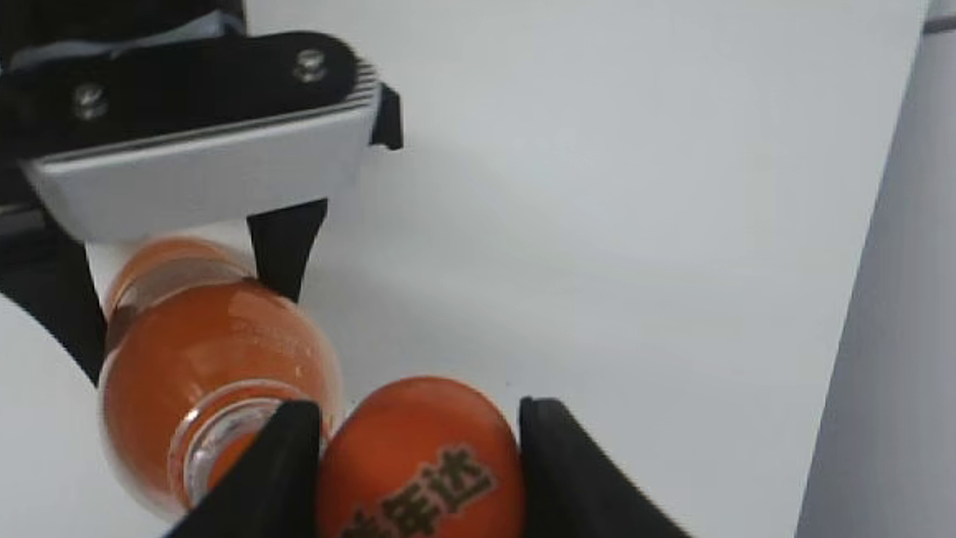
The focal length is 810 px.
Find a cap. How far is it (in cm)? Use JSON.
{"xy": [422, 494], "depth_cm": 10.4}
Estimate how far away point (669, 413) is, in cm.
46.4
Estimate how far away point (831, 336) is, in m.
0.503
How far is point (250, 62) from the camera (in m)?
0.176
